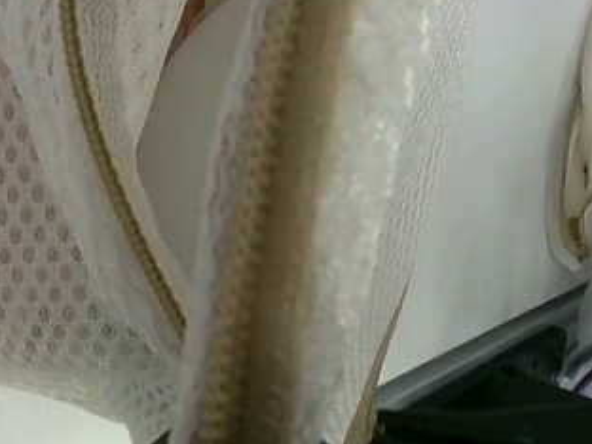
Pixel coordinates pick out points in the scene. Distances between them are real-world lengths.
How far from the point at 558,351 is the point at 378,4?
52.8 centimetres

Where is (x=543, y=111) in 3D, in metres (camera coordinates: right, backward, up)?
(0.152, -0.477, 0.068)

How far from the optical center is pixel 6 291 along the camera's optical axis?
13.6cm

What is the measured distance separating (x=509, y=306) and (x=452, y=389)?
83mm

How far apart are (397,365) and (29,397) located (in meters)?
0.226

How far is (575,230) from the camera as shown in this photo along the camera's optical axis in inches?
20.47

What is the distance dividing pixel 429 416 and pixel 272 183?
15.3 cm

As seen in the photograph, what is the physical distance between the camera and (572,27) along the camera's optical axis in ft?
1.578

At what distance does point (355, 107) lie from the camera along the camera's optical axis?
7.0cm

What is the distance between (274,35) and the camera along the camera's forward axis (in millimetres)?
69

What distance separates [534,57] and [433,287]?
148 mm

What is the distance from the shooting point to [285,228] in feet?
0.223

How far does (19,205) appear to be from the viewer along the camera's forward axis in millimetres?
133

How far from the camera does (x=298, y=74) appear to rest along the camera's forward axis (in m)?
0.068

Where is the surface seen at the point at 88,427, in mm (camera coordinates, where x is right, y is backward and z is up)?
(-76, -264, -76)

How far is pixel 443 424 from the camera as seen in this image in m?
0.201

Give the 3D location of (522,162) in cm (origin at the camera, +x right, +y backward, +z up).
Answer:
(13.8, -47.0, 3.6)
